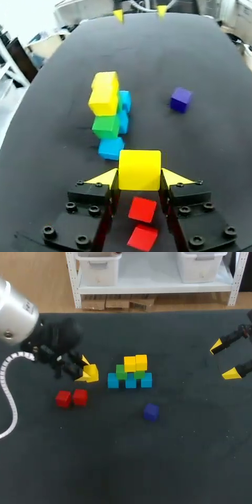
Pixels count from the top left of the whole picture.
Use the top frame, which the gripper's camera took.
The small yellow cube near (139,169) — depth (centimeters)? ~11.0 cm
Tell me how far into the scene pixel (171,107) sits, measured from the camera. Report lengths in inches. ~10.4 in
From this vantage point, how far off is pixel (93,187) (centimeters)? ~8.4 cm
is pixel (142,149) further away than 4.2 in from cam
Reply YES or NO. YES
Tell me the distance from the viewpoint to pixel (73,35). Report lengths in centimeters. ~53.4 cm
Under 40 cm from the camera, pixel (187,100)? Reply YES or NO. YES
